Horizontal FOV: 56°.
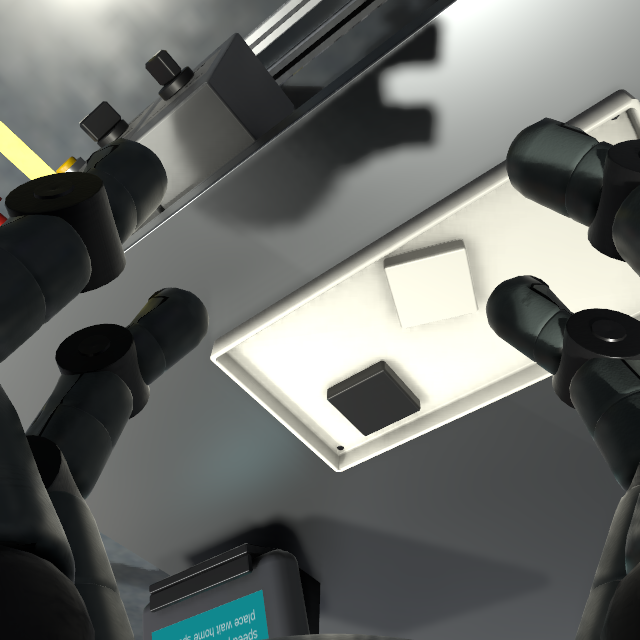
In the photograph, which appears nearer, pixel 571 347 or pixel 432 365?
pixel 571 347

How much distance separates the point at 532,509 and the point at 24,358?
43.0cm

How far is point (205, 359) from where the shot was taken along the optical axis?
42.8cm

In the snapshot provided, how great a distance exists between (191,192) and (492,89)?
0.180 meters

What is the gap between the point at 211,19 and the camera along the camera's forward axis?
1.067 m

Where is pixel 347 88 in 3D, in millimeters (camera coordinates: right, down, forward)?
(14, -120, 312)

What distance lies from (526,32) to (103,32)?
100.4 cm

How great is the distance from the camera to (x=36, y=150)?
1223mm

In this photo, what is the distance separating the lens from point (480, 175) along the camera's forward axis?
1.107ft

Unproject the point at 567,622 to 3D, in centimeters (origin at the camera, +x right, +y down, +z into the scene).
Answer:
(26.3, 32.1, 63.9)

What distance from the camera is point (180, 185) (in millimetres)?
386

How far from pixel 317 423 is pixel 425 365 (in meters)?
0.097

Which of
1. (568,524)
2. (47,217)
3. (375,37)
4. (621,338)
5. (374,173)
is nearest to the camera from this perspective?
(47,217)

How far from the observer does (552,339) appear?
12.6 centimetres

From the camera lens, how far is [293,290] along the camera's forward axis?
0.390 meters

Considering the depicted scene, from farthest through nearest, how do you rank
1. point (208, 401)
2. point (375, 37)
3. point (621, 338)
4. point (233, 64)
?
point (375, 37) > point (208, 401) > point (233, 64) > point (621, 338)

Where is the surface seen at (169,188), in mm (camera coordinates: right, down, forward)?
(-97, -85, 387)

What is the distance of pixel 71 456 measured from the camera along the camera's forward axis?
107 millimetres

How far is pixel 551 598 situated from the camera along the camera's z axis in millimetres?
611

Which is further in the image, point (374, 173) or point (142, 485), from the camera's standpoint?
point (142, 485)

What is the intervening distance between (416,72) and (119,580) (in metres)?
2.335

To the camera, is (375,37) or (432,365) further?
(375,37)

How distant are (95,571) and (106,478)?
46.0 centimetres
